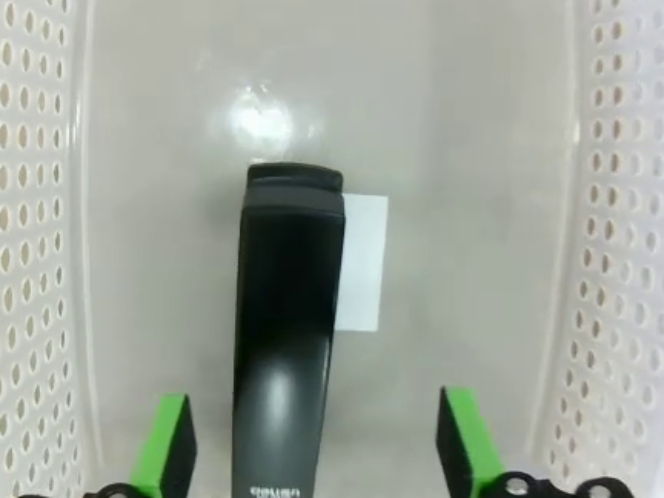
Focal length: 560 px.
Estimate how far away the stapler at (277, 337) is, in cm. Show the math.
Physical size ≈ 2.7 cm
Endpoints: (235, 334), (330, 343)
Size in the image = sqrt((330 - 235)^2 + (343 - 334)^2) = 95 px
Depth = focal length * physical size / size in the image = 560 * 2.7 / 95 = 15.9 cm
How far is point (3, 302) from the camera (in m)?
0.15
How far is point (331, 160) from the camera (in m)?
0.19
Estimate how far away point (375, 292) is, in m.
0.20
